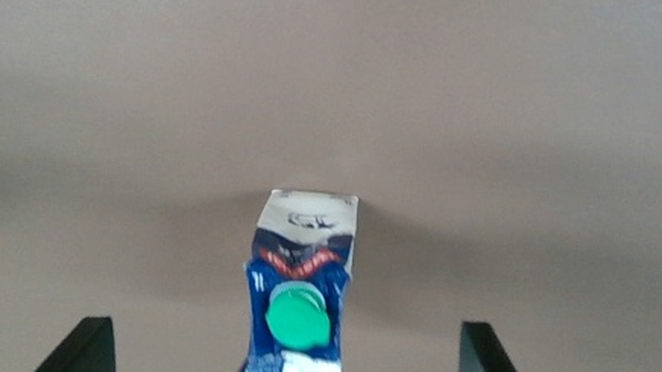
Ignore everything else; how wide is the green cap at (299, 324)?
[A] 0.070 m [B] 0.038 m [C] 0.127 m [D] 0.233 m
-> [B] 0.038 m
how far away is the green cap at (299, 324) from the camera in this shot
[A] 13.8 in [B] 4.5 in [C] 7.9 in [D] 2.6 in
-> [A] 13.8 in
